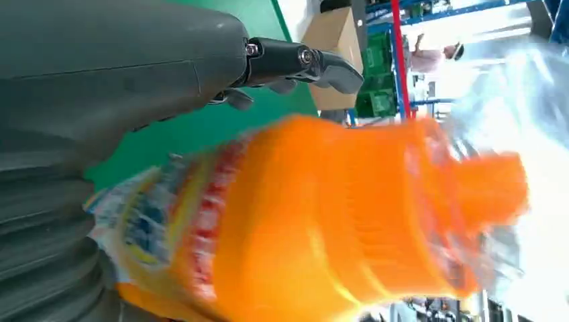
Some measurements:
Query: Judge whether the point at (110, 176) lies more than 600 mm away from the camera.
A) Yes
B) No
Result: B
